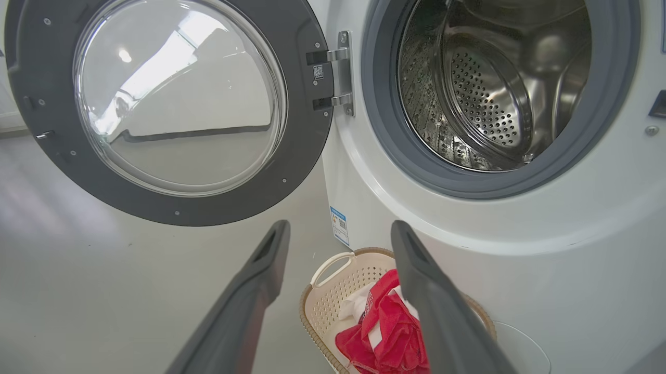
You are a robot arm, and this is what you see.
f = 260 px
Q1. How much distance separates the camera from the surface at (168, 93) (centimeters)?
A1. ~36.2 centimeters

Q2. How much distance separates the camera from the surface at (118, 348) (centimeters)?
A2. ~56.7 centimeters

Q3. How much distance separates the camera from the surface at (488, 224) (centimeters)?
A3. ~36.9 centimeters

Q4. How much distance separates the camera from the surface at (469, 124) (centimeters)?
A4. ~67.8 centimeters

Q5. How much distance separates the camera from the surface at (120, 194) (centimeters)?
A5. ~42.4 centimeters

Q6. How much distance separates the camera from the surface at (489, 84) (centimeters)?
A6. ~61.6 centimeters

